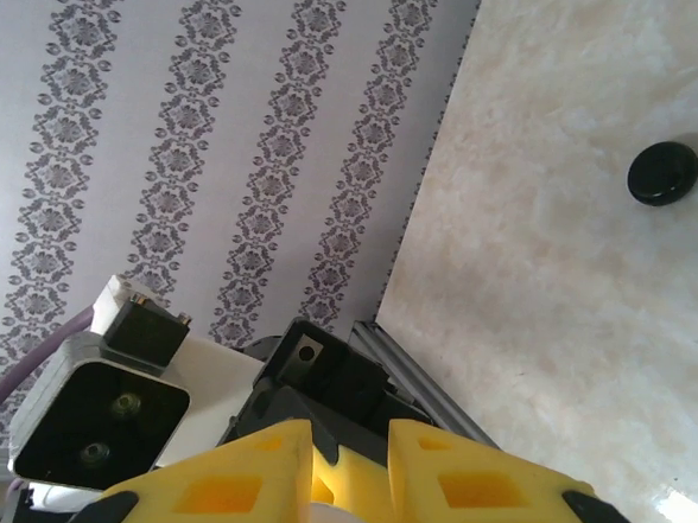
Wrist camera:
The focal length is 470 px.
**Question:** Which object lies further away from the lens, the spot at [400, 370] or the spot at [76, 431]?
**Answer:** That's the spot at [400, 370].

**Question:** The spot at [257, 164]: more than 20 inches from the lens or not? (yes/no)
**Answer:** Yes

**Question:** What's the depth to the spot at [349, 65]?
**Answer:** 27 inches or so.

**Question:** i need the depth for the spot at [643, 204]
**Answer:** Close to 15 inches.

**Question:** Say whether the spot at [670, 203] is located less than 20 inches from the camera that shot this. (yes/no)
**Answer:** Yes

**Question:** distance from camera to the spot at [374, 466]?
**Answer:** Close to 5 inches.

